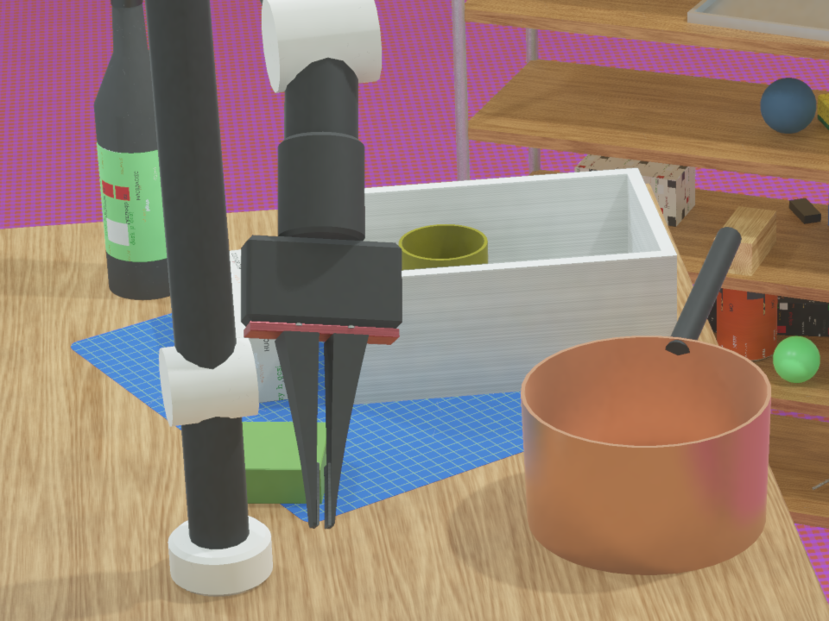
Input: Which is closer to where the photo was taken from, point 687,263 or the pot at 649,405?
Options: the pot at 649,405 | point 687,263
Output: the pot at 649,405
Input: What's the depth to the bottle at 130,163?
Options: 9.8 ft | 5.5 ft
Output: 9.8 ft
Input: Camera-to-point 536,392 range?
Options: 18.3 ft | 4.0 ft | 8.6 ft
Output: 8.6 ft
